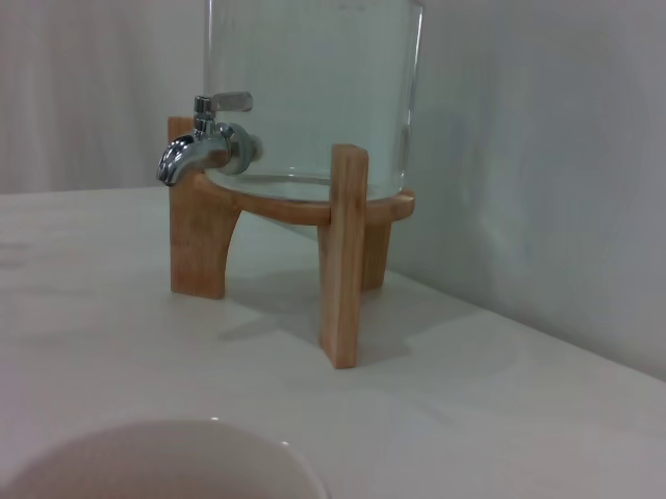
nearer the camera, the spot at (634, 357) or the spot at (480, 481)	the spot at (480, 481)
distance camera to the spot at (430, 436)	34.3 centimetres
the spot at (31, 86) observed depth	135.0 centimetres
the spot at (618, 172) distance from lens	44.6 centimetres
the spot at (343, 190) depth value	38.2 centimetres
real distance the spot at (381, 216) to the spot at (31, 86)	119.9 centimetres
the spot at (381, 216) observed depth	41.8 centimetres
